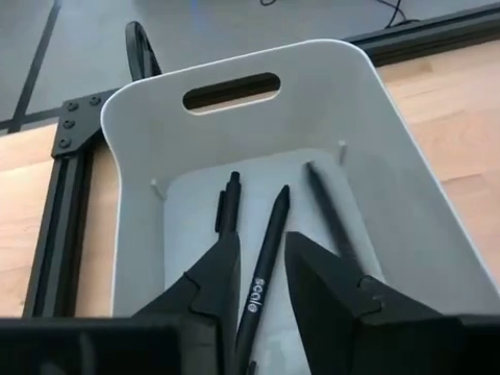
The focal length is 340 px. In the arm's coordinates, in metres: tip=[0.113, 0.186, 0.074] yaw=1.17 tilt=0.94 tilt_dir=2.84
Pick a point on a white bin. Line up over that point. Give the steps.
White bin: at (242, 72)
Going straight down, the gripper lands at: (275, 316)
Error right in the picture ≈ -0.009 m
Error up in the picture ≈ 0.113 m
Picture right, in the arm's axes = (cos(yaw), sin(yaw)) = (cos(1.17), sin(1.17)) = (0.390, 0.921)
Picture up, in the arm's axes = (-sin(yaw), cos(yaw)) = (-0.921, 0.390)
Move = error right × picture right + error up × picture up = -0.009 × (0.390, 0.921) + 0.113 × (-0.921, 0.390) = (-0.108, 0.036) m
New position = tip + move = (0.113, 0.186) + (-0.108, 0.036) = (0.005, 0.222) m
Distance to move = √((-0.108)² + 0.036²) = 0.114 m
Lined up to begin with (within 0.02 m)? 0.114 ≥ 0.02, so no
